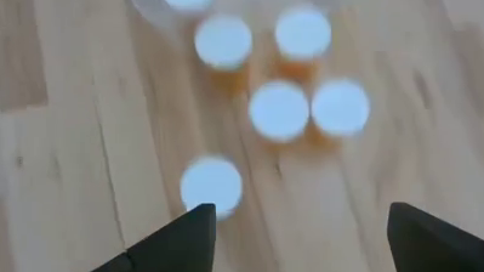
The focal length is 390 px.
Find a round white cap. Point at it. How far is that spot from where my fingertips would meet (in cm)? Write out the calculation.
Where the fingertips would meet: at (303, 217), depth ≈ 10.9 cm
Round white cap: at (341, 100), depth ≈ 30.1 cm
Ahead = object depth − fingertip depth = 30.1 − 10.9 = 19.2 cm
Right of the fingertips ≈ 4.8 cm
Down from the fingertips ≈ -5.6 cm
Straight-line distance = √(ahead² + right² + down²) = √(19.2² + 4.8² + (-5.6)²) = 20.6 cm
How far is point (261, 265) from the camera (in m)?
0.34
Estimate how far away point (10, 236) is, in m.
0.34
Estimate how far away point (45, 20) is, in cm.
38.1
